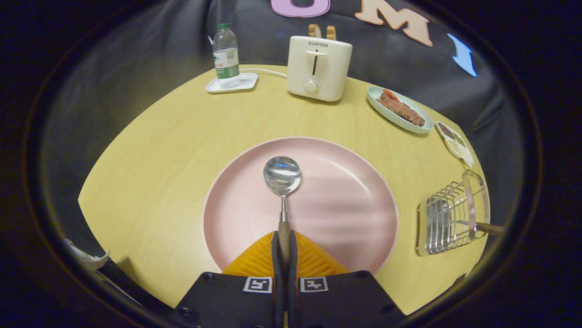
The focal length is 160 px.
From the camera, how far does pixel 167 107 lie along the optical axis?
1.045ft

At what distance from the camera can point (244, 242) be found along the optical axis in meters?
0.145

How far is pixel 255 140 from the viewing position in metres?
0.248

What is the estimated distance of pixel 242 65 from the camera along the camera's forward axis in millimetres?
536

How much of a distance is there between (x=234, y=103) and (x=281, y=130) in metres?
0.151

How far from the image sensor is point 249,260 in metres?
0.089

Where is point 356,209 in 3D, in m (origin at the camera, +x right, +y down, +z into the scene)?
(0.079, 0.062, 0.177)

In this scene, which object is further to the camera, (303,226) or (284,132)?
(284,132)

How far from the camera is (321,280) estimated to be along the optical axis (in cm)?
6.2

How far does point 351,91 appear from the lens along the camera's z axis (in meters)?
0.401

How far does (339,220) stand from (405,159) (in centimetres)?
19.7

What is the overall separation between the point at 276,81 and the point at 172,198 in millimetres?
413

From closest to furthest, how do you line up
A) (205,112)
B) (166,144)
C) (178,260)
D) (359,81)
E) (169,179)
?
(178,260), (169,179), (166,144), (205,112), (359,81)

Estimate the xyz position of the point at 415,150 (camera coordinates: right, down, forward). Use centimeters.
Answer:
(26.3, -3.5, 26.8)

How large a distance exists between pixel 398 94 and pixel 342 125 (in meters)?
0.312

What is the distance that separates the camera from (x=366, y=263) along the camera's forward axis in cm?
12.9

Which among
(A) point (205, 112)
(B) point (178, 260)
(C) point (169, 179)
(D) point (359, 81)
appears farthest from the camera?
(D) point (359, 81)

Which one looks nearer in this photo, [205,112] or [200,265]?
[200,265]

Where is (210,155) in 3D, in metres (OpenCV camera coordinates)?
(-0.121, -0.015, 0.225)

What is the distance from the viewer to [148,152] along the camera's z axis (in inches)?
8.76

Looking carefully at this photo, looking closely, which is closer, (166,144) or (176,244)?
(176,244)

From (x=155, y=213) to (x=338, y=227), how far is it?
24.4 cm

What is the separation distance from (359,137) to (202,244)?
30.6 centimetres
